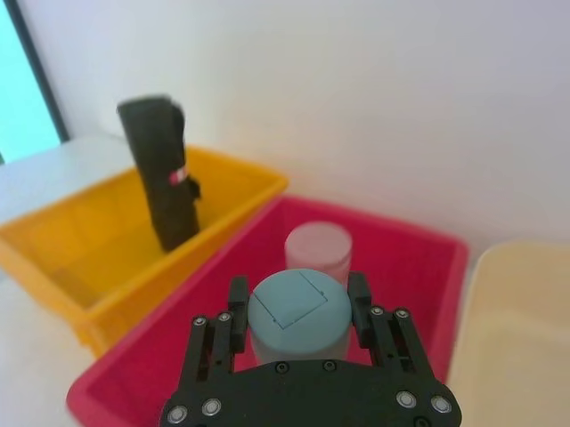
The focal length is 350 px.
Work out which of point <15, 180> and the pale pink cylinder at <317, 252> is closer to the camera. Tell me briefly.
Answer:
The pale pink cylinder at <317, 252>, I think.
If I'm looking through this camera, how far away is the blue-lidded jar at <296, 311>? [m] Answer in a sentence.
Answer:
I'd estimate 0.154 m.
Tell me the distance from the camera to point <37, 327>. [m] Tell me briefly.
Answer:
About 0.308 m.
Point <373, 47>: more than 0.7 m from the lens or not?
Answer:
no
